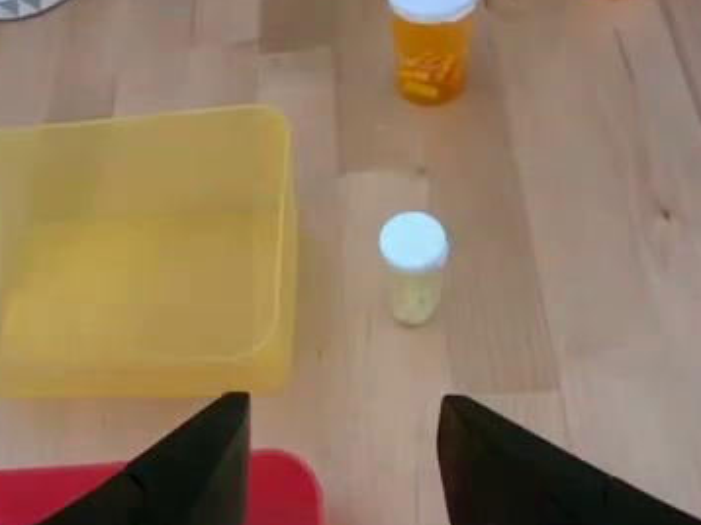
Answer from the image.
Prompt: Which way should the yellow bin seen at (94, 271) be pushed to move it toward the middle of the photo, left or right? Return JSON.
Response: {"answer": "right"}

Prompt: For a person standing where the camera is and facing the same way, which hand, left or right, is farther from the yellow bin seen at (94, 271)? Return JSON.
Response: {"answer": "right"}

